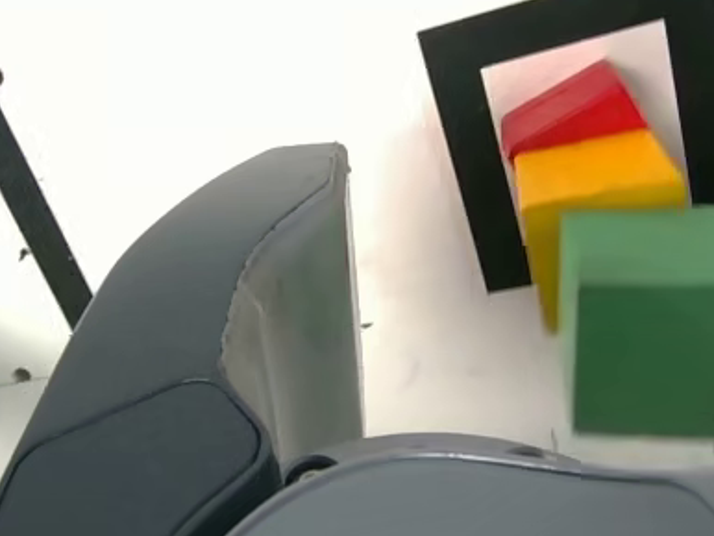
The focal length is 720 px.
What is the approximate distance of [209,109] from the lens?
273mm

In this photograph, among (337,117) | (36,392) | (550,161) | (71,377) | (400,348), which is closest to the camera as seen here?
(71,377)

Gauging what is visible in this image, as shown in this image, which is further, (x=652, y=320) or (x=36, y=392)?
(x=36, y=392)

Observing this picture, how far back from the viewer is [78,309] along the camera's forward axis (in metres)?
0.328

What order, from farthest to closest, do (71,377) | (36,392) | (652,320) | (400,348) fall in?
(36,392) > (400,348) > (652,320) > (71,377)

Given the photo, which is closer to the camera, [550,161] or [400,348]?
[550,161]

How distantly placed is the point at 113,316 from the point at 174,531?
3.0cm

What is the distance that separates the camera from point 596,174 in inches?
7.61

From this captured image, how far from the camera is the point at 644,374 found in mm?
164

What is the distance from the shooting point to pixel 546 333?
0.969 feet

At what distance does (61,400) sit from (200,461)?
0.060ft

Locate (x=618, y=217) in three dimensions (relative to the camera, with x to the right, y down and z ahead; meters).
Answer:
(0.065, -0.013, 0.181)

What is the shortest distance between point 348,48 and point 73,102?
114 millimetres

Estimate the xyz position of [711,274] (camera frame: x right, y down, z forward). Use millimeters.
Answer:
(74, 1, 153)

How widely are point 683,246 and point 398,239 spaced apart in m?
0.135

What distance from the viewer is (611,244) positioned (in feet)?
0.554

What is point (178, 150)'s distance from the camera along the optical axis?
0.283 metres

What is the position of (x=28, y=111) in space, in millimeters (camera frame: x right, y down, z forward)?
(-134, -64, 286)

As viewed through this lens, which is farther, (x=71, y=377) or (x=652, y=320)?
(x=652, y=320)

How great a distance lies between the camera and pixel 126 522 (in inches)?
2.50

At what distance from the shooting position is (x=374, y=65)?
0.839 ft

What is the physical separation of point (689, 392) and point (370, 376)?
0.553 feet

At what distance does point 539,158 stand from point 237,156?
0.121m
